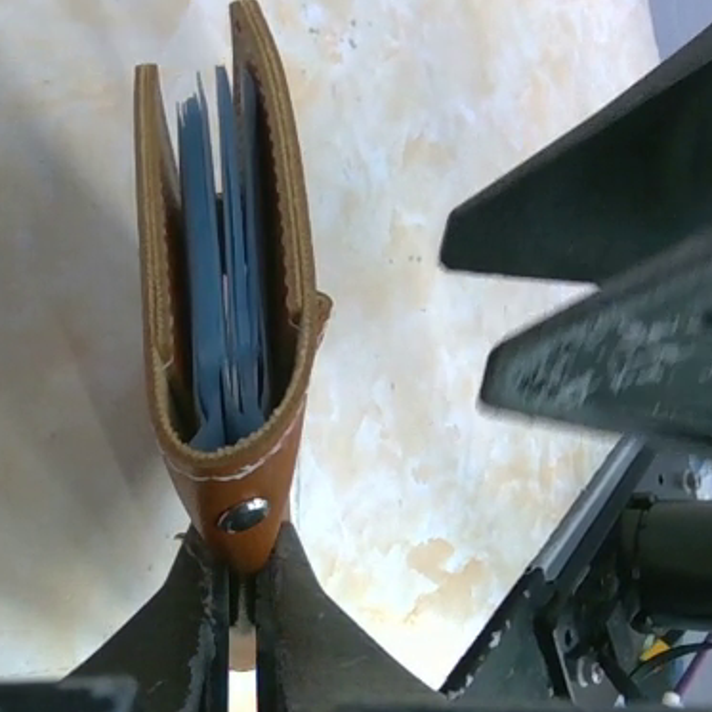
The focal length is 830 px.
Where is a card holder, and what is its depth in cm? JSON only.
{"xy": [224, 422], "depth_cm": 10.1}
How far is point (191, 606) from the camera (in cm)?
10.1
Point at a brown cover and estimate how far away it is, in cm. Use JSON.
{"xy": [235, 474], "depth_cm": 9.3}
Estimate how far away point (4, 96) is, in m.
0.179
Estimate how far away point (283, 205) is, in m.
0.103
